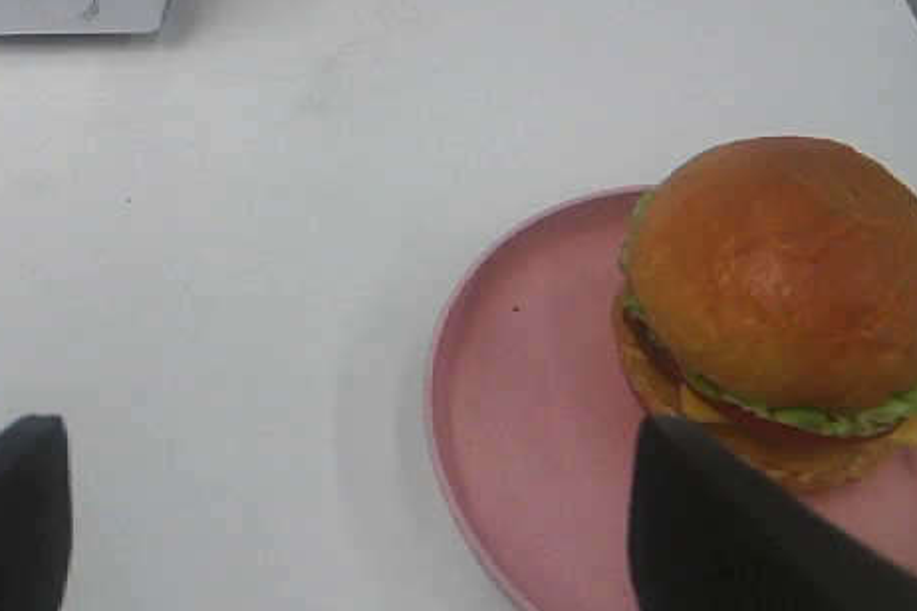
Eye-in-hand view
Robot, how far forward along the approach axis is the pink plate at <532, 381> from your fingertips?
240 mm

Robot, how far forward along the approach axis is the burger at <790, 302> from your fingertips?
178 mm

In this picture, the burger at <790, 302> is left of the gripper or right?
right

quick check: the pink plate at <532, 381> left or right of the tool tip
right

